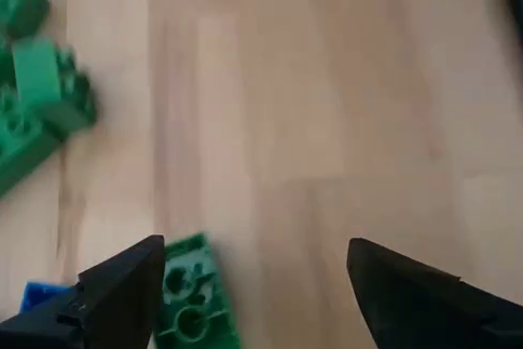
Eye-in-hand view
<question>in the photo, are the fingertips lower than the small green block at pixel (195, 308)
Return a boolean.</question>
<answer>False.</answer>
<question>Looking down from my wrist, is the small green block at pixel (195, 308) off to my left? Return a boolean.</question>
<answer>True</answer>
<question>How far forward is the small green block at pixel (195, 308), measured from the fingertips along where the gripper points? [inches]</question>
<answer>0.5 in.</answer>
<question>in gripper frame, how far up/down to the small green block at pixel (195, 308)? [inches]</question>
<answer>Down 1.1 in.</answer>
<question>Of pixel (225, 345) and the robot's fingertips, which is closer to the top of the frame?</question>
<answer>The robot's fingertips.</answer>
